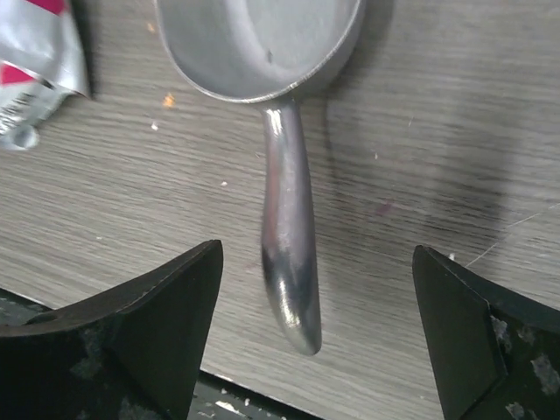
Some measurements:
fingers to the metal scoop @ (x=258, y=52) forward along the tool axis: 7.9cm
lateral correction for the metal scoop @ (x=258, y=52): 2.5cm to the left
